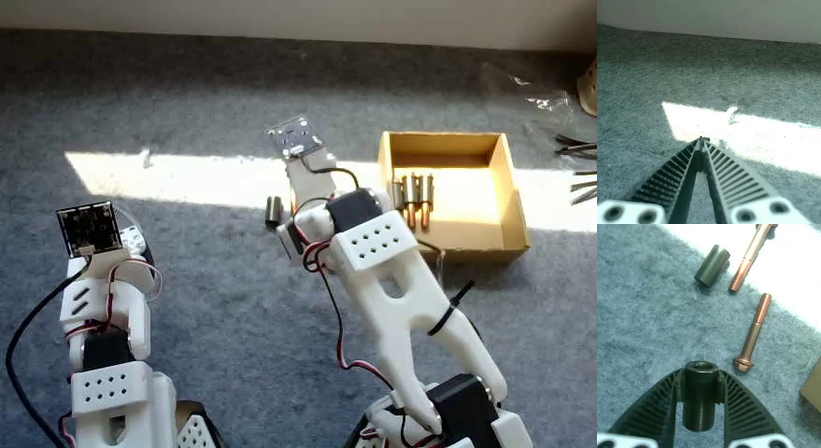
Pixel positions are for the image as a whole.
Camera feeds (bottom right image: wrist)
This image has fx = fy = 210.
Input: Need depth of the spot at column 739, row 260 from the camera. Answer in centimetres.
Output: 19.4 centimetres
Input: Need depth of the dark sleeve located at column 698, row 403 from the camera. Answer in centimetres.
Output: 11.8 centimetres
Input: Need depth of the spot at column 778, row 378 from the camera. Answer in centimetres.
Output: 20.4 centimetres
